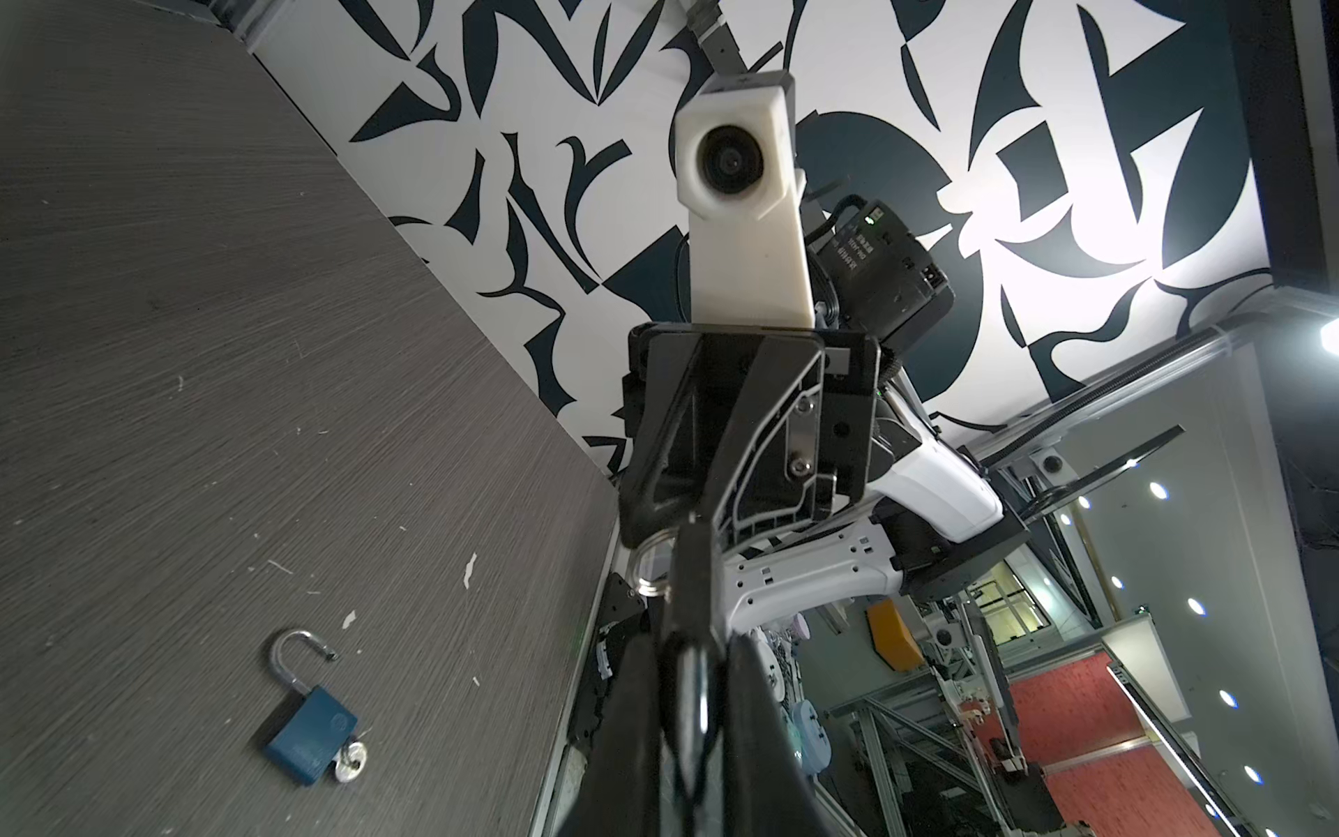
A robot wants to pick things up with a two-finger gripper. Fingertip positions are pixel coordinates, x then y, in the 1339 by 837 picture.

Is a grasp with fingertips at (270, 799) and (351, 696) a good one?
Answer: Yes

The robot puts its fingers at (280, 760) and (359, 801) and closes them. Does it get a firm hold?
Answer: No

